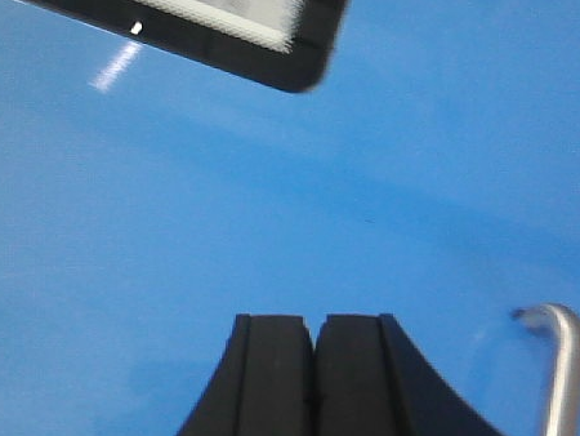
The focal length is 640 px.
Question: Camera distance of the blue door near (481,97) (cm)?
Answer: 26.9

Question: How far is the surface at (570,161) from me, looking through this camera (cm)?
Answer: 27.3

Question: What's the camera depth reading for the surface at (343,9) (cm)?
Answer: 26.1

Question: Checking: how far is the surface at (16,316) from my camera right now (cm)?
Answer: 26.2

Question: How far does the surface at (554,298) lie from the point of view of this shot (cm)?
Answer: 27.2

